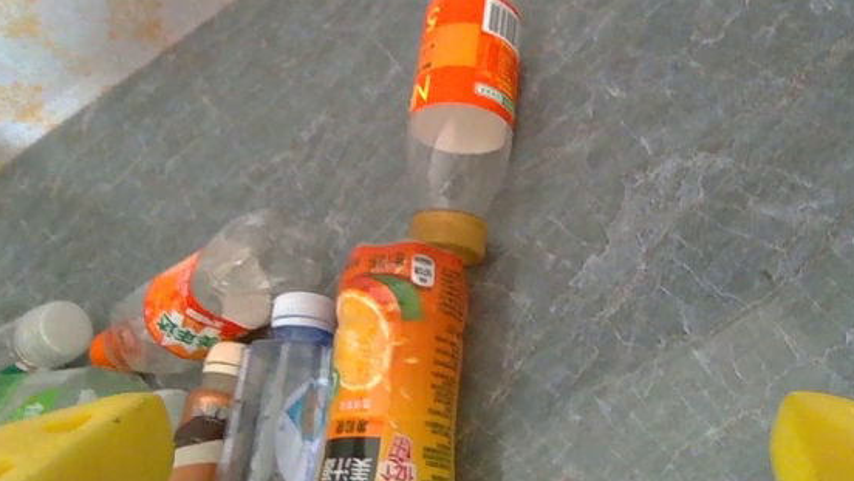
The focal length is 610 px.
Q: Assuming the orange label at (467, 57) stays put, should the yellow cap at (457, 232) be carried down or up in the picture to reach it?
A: up
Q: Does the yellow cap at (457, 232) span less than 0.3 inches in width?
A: No
